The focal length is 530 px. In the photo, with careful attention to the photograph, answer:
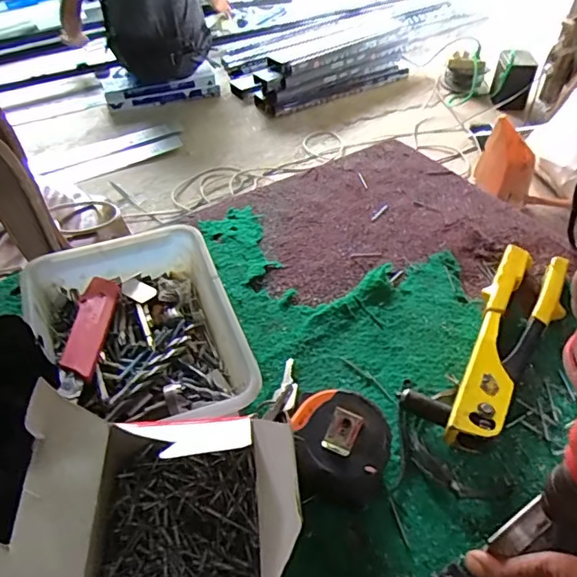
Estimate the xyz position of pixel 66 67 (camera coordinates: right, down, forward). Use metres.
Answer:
(-0.910, -0.905, 2.187)

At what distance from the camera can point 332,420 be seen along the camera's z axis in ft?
1.295

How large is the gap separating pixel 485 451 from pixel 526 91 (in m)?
1.934

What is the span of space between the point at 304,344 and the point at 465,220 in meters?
0.257

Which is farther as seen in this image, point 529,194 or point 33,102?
point 33,102

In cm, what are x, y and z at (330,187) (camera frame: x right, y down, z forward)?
(5.2, -12.7, 67.0)

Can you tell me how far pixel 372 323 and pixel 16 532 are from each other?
13.24 inches

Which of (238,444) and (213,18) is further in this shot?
(213,18)

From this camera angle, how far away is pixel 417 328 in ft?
1.655

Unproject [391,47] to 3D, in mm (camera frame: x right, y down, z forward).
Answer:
(428, -1000, 2211)

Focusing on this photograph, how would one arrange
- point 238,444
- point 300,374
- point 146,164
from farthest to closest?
point 146,164 → point 300,374 → point 238,444

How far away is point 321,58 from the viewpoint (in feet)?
6.643

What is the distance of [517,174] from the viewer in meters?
1.633

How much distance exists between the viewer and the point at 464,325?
19.99 inches

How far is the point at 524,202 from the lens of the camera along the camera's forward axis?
1.627 meters

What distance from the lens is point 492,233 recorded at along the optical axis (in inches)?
23.50

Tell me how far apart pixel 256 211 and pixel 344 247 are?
12.0cm

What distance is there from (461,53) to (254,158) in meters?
0.938

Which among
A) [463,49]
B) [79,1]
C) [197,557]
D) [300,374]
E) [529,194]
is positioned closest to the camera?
[197,557]

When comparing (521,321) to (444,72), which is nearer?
(521,321)

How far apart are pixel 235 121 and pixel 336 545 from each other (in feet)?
6.035

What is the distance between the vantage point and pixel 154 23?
1.846 m

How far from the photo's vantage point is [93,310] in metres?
0.475
